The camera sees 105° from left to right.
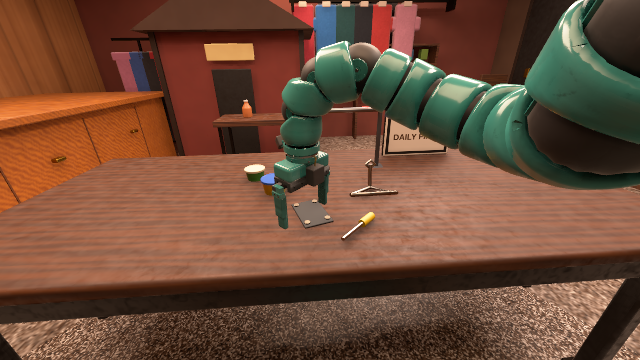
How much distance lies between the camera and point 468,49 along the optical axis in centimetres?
442.7

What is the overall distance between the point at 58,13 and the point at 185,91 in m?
2.40

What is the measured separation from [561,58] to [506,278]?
2.499ft

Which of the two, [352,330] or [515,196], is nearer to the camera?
[515,196]

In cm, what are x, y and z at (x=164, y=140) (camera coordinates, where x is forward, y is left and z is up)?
(322.2, 202.1, 51.3)

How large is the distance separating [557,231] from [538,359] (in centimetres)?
83.3

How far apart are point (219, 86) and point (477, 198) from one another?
120.94 inches

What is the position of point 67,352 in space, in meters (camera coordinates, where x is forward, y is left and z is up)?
(1.207, 1.229, -0.840)

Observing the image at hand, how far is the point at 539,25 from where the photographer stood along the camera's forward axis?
3.54 metres

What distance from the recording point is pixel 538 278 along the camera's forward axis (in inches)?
27.78

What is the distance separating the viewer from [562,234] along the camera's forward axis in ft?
2.39

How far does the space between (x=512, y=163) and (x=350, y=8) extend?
439.6 cm

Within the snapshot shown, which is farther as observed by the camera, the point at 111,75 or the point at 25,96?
the point at 111,75

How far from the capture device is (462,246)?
0.69 m

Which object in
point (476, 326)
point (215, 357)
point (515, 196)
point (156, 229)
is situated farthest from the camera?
point (476, 326)

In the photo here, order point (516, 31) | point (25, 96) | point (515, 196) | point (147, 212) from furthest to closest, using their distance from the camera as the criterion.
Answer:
point (516, 31)
point (25, 96)
point (515, 196)
point (147, 212)

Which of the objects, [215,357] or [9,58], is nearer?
[215,357]

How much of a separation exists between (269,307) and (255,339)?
186 millimetres

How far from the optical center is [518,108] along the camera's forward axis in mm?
202

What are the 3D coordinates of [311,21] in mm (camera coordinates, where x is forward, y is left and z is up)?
(3820, 131, 2442)

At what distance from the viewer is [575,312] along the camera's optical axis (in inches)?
53.20

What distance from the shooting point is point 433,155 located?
4.573ft

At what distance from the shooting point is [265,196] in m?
0.98
